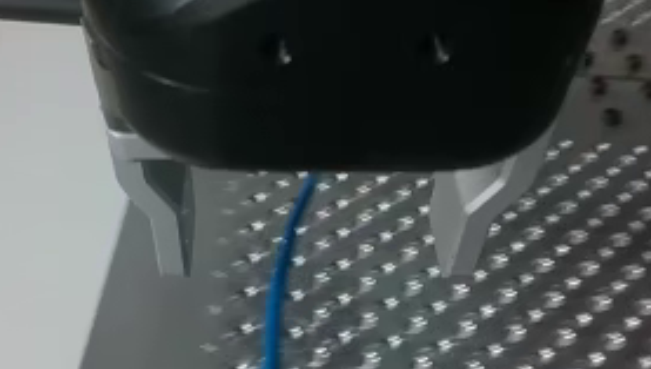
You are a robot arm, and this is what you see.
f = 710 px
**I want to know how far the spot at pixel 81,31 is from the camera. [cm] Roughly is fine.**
47

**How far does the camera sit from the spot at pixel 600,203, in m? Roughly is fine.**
0.37

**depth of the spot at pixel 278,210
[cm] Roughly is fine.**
34

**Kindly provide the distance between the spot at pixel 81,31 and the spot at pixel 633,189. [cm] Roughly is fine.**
35

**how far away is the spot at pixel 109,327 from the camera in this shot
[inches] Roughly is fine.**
11

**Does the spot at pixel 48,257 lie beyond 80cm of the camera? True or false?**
false

